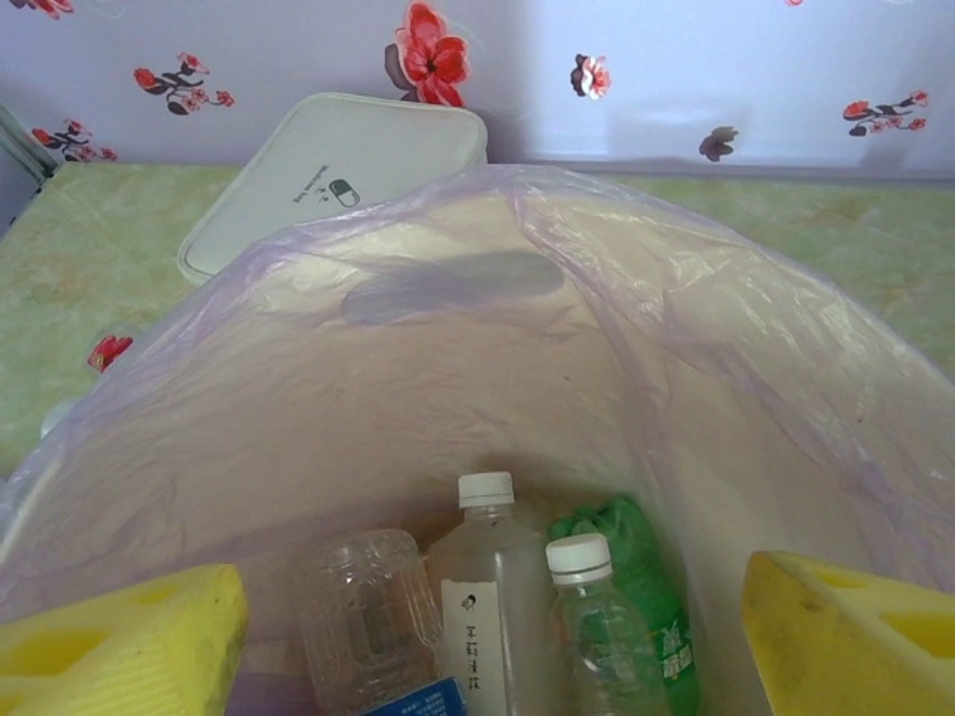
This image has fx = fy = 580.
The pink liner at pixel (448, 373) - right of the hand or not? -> No.
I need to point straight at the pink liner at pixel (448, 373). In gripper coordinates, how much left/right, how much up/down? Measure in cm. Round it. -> Left by 2 cm, down by 5 cm.
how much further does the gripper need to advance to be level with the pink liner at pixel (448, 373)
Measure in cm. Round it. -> About 18 cm.
